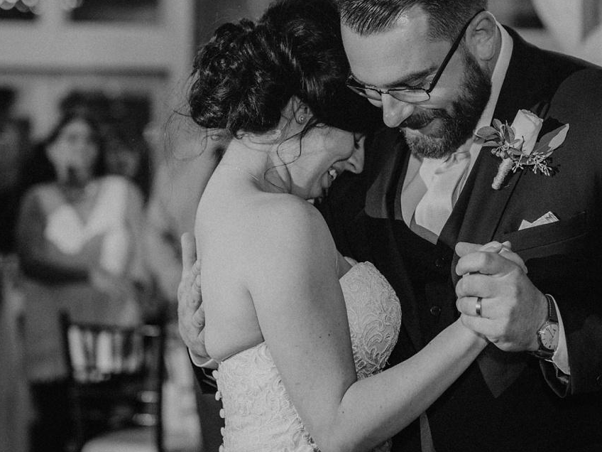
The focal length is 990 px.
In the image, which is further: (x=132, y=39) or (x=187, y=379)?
(x=132, y=39)

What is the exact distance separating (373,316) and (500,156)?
379mm

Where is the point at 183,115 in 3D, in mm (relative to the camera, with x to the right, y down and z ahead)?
(-238, -225, 2021)

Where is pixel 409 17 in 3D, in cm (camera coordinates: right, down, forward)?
(20, -37, 175)

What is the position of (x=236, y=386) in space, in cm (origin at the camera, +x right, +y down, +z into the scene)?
(-12, 30, 186)

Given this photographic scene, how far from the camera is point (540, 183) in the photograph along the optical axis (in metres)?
1.78

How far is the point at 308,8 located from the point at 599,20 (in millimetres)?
3707

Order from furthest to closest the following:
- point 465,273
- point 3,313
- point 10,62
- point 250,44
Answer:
point 10,62, point 3,313, point 250,44, point 465,273

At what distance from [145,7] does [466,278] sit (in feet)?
17.2

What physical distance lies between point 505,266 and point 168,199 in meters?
3.66

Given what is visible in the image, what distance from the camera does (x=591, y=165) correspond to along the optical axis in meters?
1.74

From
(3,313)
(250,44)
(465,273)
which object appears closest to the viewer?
(465,273)

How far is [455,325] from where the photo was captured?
164cm

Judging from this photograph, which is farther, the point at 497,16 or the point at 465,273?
the point at 497,16

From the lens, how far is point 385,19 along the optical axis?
1.74m

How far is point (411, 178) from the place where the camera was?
81.2 inches

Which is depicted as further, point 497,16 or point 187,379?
point 497,16

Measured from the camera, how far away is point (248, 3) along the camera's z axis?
230 inches

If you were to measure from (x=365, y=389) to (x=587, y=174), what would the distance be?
552 millimetres

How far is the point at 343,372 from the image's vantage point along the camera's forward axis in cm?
169

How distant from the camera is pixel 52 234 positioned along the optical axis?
4.69 meters

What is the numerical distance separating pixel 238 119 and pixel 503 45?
543mm

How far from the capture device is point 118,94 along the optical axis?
626 cm
